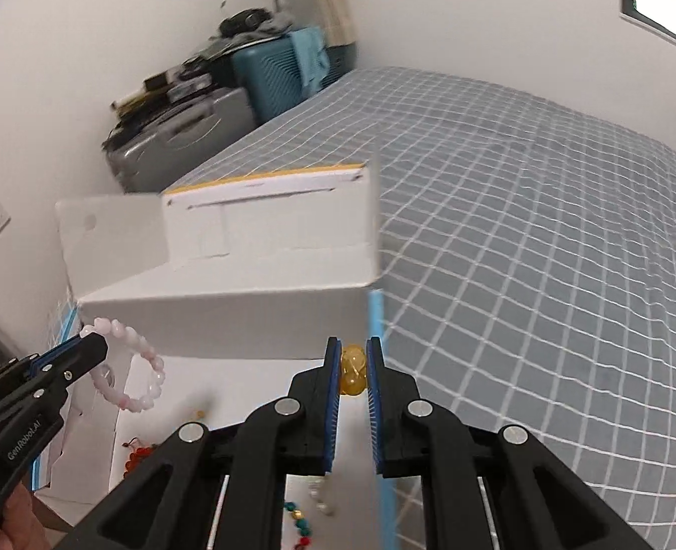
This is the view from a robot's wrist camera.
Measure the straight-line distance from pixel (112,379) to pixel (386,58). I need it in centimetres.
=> 125 cm
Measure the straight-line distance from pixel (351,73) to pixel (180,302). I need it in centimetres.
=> 108 cm
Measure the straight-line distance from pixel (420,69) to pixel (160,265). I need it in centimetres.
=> 103 cm
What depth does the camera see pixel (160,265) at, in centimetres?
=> 45 cm
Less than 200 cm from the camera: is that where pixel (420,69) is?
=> yes
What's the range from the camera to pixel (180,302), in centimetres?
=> 25 cm
